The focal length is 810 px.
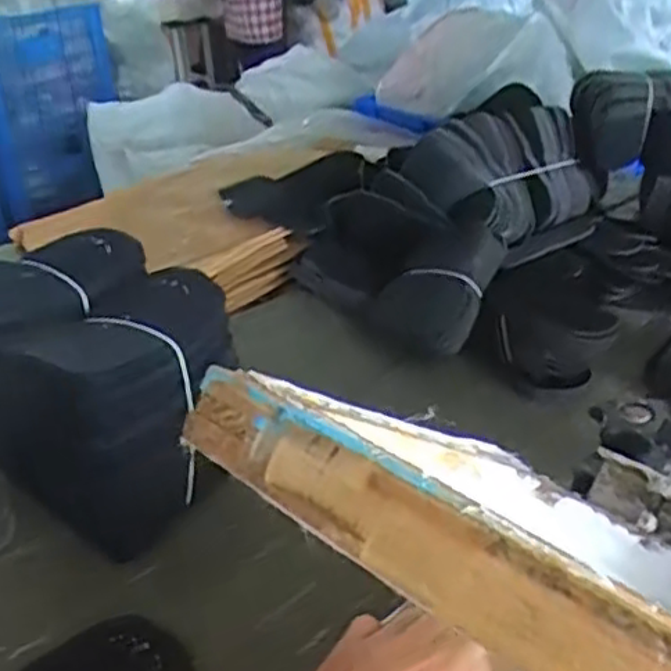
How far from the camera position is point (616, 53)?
1.349 metres

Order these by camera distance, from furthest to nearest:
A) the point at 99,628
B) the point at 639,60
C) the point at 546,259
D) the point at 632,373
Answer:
the point at 639,60, the point at 546,259, the point at 632,373, the point at 99,628

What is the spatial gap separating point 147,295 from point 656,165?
26.58 inches

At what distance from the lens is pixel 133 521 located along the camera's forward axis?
0.610 metres

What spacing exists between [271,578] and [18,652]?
16.5 centimetres

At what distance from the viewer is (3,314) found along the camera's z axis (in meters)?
0.560

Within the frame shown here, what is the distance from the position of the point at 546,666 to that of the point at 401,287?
0.628m

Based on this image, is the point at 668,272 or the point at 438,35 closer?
the point at 668,272

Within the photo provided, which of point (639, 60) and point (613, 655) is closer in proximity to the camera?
point (613, 655)

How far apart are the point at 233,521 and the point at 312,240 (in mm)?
417

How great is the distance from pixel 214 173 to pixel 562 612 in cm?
104.6

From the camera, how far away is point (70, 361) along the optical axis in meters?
0.489

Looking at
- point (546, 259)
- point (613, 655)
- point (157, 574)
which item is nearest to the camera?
point (613, 655)

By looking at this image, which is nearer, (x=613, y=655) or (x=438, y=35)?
(x=613, y=655)

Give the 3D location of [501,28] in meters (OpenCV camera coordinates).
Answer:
(0.279, -0.515, 1.387)

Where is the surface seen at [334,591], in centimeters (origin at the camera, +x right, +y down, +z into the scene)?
(-0.1, 17.4, 54.9)

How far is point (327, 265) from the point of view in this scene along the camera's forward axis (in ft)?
3.083

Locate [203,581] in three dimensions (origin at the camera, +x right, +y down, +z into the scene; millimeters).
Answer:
(-91, 170, 558)

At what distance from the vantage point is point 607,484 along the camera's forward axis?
1.538ft

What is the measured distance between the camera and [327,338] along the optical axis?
832 millimetres

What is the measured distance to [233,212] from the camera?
1.069 metres

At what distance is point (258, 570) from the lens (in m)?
0.566

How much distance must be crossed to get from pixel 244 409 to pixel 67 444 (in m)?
0.316
